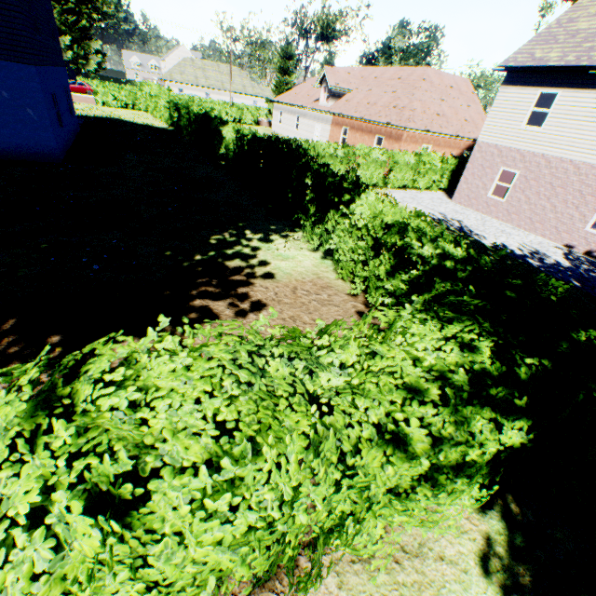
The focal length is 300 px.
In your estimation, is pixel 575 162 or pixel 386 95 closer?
pixel 575 162

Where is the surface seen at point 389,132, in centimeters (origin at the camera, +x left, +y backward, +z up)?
(-706, -2292, 1271)

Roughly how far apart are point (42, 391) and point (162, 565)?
4.73ft

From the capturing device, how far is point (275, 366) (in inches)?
99.7

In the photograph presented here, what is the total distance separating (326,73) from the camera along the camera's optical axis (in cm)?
2823

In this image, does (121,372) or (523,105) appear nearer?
(121,372)

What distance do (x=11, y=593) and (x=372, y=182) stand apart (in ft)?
66.0

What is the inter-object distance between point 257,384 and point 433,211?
16821mm

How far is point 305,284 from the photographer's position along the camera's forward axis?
7.72 m

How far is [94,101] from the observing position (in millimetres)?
34656

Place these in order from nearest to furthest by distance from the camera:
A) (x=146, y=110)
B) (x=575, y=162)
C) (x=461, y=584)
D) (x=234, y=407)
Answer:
(x=234, y=407) < (x=461, y=584) < (x=575, y=162) < (x=146, y=110)

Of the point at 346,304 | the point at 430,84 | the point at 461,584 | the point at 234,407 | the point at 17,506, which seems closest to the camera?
the point at 17,506

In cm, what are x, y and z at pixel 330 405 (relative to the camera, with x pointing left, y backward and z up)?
(-40, -372, -134)

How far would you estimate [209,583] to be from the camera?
198 cm

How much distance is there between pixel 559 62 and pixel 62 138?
23.7 meters

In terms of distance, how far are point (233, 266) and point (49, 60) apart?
15994 millimetres

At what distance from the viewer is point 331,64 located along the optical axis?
41.5 meters

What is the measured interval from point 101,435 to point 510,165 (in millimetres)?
20506

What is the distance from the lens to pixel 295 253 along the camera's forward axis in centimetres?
918

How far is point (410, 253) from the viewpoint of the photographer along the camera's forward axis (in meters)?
5.27

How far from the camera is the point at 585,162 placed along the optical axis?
524 inches

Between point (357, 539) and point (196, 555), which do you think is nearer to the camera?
point (196, 555)

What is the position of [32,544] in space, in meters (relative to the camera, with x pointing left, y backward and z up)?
(1.18, -1.32, -1.09)
